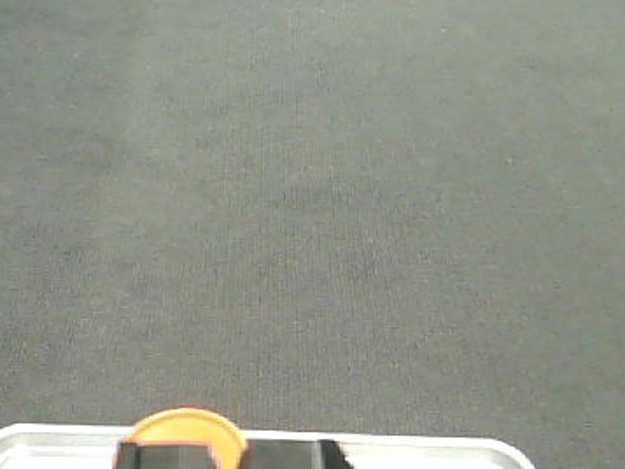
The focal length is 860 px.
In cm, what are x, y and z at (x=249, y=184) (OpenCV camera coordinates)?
(-3.9, -3.1, 53.4)

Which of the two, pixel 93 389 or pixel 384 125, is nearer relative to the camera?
pixel 93 389

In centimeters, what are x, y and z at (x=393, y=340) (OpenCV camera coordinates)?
(3.9, 5.2, 42.7)

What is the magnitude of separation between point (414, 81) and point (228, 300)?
0.27 metres

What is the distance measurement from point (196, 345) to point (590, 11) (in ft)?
1.58

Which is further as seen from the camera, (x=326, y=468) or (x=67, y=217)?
(x=67, y=217)

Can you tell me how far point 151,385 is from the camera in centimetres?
39.8

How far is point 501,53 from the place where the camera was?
0.68 m

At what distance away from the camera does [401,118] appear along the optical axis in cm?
60.2

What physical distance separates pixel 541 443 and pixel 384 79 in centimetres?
33.8

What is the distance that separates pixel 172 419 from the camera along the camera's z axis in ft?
0.92

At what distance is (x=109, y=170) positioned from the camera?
54.4 cm

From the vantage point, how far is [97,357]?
41.1cm

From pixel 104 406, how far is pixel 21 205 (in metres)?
0.18

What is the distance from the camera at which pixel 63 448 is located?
14.36 inches

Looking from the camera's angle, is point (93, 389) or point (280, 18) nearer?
point (93, 389)

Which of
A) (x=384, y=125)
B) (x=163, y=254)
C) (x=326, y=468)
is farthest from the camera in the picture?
(x=384, y=125)

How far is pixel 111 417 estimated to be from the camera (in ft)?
1.25

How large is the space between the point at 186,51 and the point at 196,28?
4.4cm

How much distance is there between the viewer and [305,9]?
745 mm

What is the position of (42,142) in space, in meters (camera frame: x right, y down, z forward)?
(-0.181, -0.062, 0.571)

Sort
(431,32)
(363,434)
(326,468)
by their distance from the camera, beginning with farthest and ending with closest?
(431,32)
(363,434)
(326,468)

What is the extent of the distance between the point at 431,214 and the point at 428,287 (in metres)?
0.07
